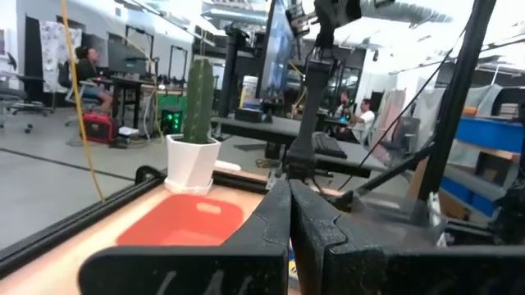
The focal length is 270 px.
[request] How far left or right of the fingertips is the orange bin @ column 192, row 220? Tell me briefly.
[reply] About 14.9 centimeters to the left, I think.
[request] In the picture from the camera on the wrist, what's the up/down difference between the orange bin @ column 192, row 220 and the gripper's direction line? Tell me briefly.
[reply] 24.3 centimeters down.
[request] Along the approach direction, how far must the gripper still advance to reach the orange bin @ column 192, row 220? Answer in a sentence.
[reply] That'd be 33.1 centimeters.
